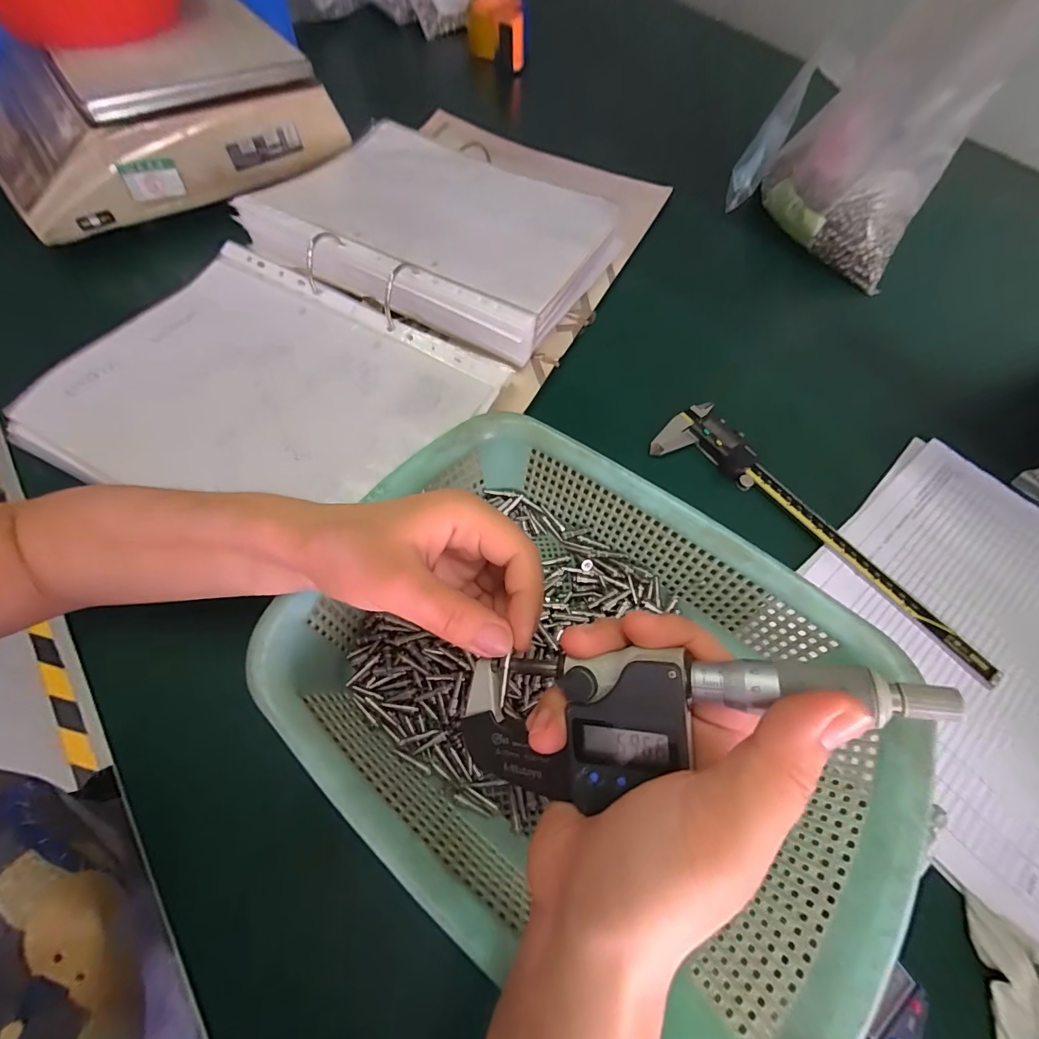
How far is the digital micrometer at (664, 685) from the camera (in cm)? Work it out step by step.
Opposite edges: (464, 743), (964, 707)
Physical size ≈ 17.4 cm
Size in pixels = √((964 - 464)² + (743 - 707)²) = 501 px
Focal length ≈ 440 px
Depth = focal length · physical size / size in pixels = 440 · 17.4 / 501 = 15.3 cm
